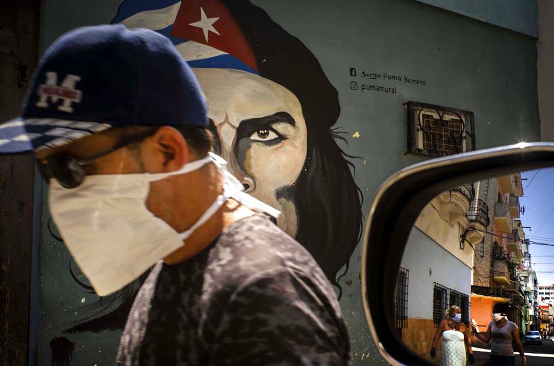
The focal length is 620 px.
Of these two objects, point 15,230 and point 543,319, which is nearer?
point 543,319

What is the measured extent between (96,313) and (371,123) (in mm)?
3070

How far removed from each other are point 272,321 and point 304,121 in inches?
187

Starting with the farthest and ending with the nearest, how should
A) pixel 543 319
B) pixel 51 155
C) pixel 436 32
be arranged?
1. pixel 436 32
2. pixel 51 155
3. pixel 543 319

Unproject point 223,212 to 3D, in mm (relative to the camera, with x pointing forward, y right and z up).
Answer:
(1196, -103, -57)

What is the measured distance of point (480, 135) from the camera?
22.0 ft

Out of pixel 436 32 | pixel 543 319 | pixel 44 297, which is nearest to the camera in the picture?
pixel 543 319

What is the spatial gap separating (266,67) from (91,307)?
2.51 m

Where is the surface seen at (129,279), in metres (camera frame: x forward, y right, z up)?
(1.35, -0.32, -0.21)

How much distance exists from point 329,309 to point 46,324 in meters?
4.05

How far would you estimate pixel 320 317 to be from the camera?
3.34ft

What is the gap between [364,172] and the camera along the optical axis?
5898 mm

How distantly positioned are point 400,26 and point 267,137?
2.01 meters

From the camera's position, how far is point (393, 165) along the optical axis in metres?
6.10

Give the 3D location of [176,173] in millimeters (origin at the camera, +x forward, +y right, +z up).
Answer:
(1192, -193, 18)

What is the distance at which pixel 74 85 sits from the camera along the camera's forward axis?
1.10 m

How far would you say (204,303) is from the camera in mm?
1041

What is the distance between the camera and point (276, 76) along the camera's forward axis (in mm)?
5582

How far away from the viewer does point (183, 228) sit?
1171 mm

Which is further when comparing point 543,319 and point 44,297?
point 44,297

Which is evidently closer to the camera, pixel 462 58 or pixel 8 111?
pixel 8 111

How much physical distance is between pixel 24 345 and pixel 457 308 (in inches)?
166

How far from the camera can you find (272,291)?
99 centimetres
